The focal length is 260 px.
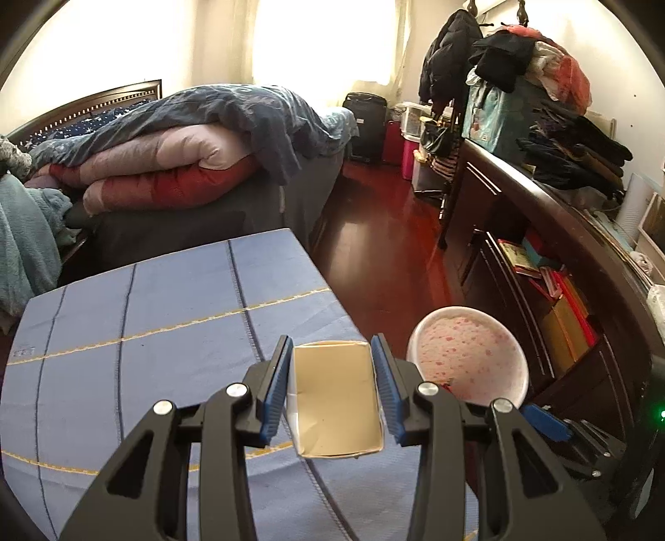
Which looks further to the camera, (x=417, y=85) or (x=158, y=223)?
(x=417, y=85)

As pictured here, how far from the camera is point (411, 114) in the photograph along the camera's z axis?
1830mm

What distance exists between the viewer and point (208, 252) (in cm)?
35.4

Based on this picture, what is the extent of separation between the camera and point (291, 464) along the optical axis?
6.30 inches

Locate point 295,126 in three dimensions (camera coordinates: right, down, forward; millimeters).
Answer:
(-86, -336, 498)

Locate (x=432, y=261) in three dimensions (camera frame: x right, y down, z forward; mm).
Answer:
(523, -82, 1290)

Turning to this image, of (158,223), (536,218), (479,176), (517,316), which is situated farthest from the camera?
(479,176)

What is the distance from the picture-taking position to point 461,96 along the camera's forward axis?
3.476ft

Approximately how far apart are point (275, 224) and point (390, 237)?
1022mm

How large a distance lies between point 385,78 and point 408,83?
0.250 m

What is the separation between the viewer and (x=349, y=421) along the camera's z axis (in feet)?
0.303

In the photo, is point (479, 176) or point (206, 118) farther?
point (479, 176)

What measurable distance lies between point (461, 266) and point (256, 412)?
3.713 ft

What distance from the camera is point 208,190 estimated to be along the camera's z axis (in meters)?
0.404

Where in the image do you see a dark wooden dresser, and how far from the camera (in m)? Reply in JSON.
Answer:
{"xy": [519, 232], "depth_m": 0.759}

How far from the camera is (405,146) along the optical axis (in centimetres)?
213.4

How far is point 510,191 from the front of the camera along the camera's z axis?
645 millimetres

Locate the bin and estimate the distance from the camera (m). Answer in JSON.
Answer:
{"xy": [466, 353], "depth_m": 0.465}

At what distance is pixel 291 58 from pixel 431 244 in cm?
256.1
